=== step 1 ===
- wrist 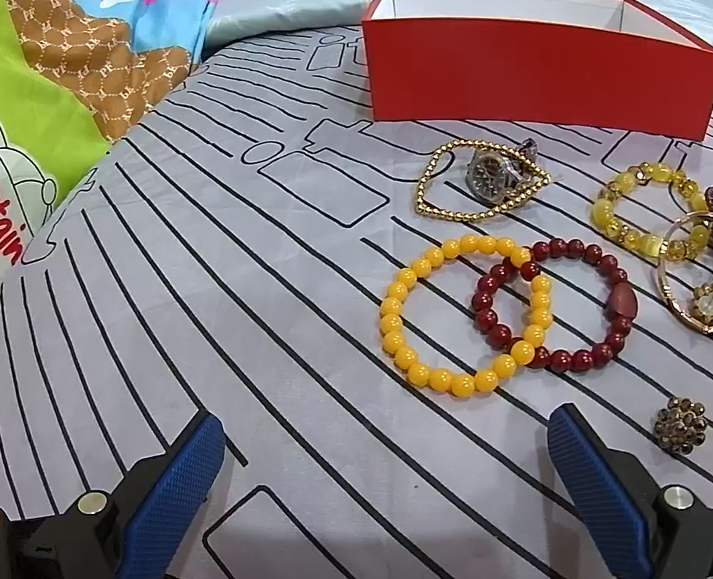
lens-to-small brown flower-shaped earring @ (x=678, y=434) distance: 4 inches
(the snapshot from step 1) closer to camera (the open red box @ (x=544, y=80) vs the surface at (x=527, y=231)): The surface at (x=527, y=231)
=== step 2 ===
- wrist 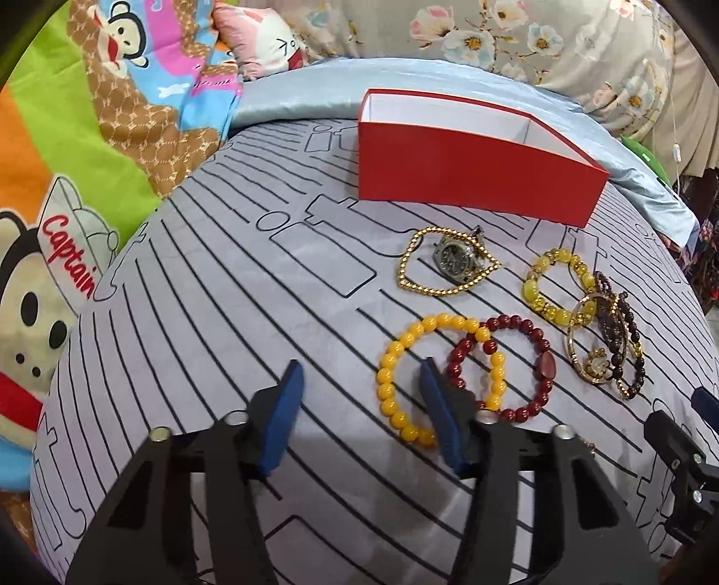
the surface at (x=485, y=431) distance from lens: 3 inches
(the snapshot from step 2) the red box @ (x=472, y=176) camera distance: 7 inches
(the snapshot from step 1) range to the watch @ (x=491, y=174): 7 inches
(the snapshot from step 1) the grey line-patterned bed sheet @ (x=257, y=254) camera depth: 7 inches
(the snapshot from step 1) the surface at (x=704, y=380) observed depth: 5 inches
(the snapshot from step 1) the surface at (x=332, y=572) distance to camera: 4 inches
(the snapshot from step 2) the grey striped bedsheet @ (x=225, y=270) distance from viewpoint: 7 inches
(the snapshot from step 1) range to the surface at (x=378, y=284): 7 inches
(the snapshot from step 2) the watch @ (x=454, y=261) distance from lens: 6 inches
